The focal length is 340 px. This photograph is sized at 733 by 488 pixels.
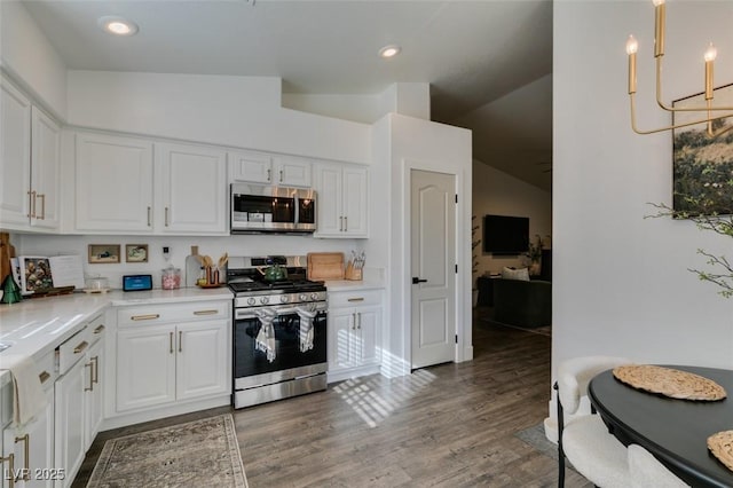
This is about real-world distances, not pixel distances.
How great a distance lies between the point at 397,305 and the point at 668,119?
8.24 ft

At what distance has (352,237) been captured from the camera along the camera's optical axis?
387 centimetres

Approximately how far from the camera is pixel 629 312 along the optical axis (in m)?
2.14

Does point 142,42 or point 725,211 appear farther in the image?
point 142,42

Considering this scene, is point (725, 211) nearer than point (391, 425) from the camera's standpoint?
Yes

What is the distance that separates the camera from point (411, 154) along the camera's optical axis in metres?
3.64

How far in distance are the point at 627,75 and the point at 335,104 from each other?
2.79 metres

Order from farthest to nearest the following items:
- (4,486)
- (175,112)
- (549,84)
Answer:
1. (549,84)
2. (175,112)
3. (4,486)

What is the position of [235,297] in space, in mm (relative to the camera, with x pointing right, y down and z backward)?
(-1077, 437, -2826)

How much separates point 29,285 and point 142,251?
2.66 ft

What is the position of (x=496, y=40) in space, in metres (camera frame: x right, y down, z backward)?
(1.20, -1.87, -3.17)

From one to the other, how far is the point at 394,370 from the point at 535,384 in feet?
4.45

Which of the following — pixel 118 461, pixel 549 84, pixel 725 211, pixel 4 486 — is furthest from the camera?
pixel 549 84

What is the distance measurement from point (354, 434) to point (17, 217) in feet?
8.33

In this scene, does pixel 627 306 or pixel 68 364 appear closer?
pixel 68 364

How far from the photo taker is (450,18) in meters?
2.74

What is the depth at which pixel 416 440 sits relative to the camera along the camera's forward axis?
7.82 feet

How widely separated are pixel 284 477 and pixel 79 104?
3040 millimetres

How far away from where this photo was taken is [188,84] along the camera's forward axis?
298 cm

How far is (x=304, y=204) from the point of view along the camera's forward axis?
3.49 meters

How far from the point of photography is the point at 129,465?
82.3 inches

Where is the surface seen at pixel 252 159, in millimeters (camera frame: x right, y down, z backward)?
(-1093, -808, -3303)

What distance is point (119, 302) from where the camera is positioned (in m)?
2.44
